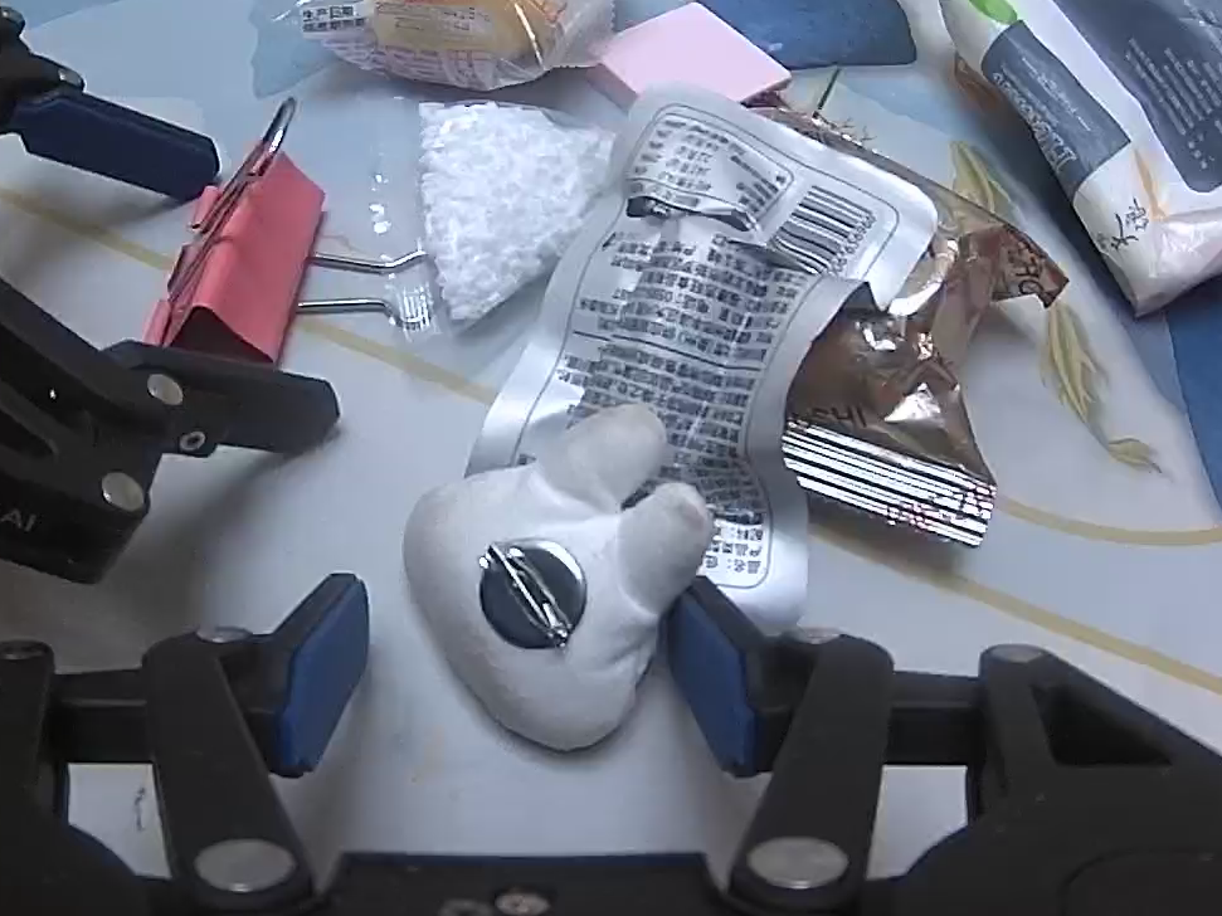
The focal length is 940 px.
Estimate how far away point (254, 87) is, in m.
0.265
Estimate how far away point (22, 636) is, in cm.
17.9
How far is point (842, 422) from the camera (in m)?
0.170
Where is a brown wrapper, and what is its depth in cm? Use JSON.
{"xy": [876, 439], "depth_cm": 17.0}
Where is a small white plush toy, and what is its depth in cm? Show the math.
Location: (569, 695)
Endpoints: (515, 467), (635, 693)
Size in pixels = √((635 − 515)² + (693 − 467)²) = 256 px
Real size ≈ 4.3 cm
Distance = focal length × real size / size in pixels = 940 × 4.3 / 256 = 15.8 cm
